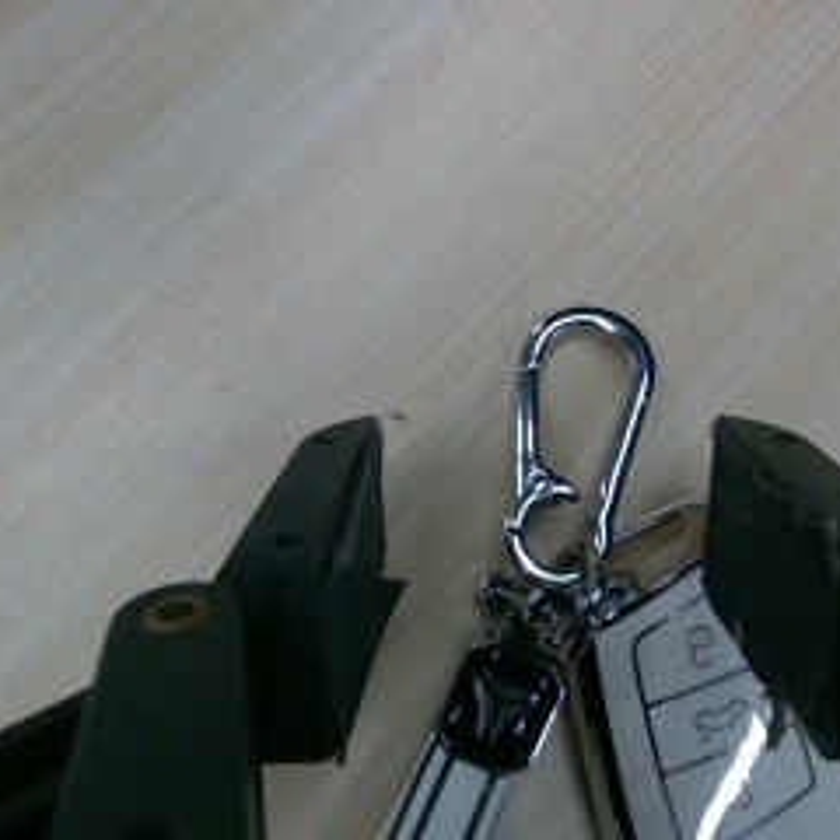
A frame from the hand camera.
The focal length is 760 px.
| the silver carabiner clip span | 0.046m |
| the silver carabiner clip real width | 0.018m |
